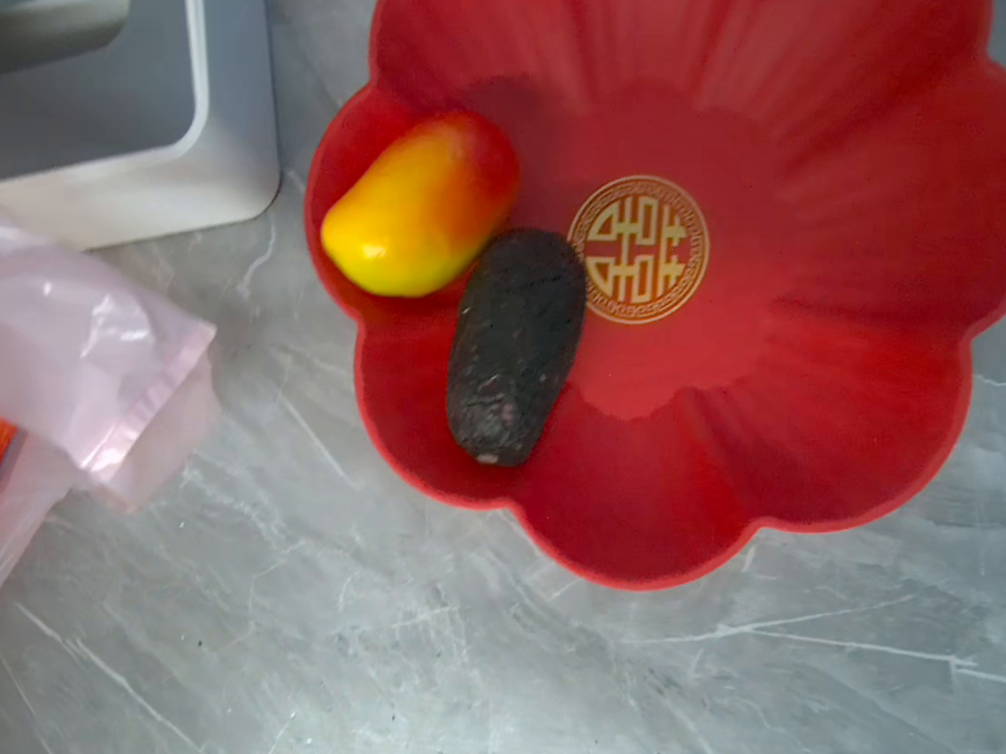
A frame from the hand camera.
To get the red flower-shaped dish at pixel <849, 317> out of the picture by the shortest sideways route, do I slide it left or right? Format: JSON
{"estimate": "right"}

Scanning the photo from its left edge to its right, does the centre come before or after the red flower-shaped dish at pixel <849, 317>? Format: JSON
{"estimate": "before"}

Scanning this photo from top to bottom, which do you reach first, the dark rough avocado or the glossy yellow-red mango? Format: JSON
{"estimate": "the glossy yellow-red mango"}

